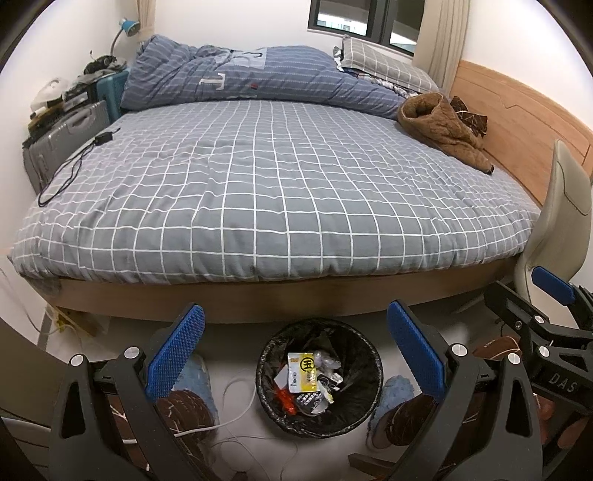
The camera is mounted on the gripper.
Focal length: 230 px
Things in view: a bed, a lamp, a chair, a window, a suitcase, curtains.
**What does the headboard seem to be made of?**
It seems to be made of light brown wood.

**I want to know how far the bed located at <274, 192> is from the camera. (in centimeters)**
38.5 centimetres

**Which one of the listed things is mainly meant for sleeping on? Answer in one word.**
Bed

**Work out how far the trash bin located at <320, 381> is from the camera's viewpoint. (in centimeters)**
52.6 centimetres

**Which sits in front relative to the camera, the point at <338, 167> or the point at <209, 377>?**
The point at <338, 167>

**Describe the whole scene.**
This is a bedroom with a window, white walls and a large bed under a grey checked cover, with bedding piled at the far side and a brown garment lying on the right. Black gripper arms with blue pads reach in from both sides at the front, and a round bin with a black liner and some rubbish sits on the floor between them. There is a light-coloured chair on the right and a grey case with items on top at the left.

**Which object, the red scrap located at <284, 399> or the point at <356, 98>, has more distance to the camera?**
The point at <356, 98>

